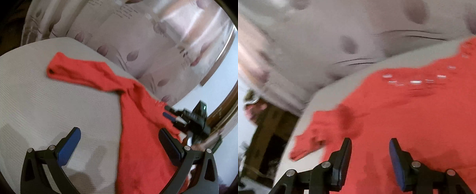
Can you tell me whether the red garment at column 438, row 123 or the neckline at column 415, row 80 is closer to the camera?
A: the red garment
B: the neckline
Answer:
A: the red garment
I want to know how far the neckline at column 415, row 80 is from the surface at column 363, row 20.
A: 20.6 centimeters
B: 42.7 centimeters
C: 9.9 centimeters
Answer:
A: 20.6 centimeters
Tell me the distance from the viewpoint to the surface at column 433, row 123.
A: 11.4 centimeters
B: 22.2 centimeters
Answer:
A: 11.4 centimeters
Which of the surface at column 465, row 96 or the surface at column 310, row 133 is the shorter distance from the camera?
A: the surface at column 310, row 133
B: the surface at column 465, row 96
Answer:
B: the surface at column 465, row 96
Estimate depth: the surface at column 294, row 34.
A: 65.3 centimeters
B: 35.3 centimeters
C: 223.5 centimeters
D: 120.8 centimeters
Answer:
B: 35.3 centimeters
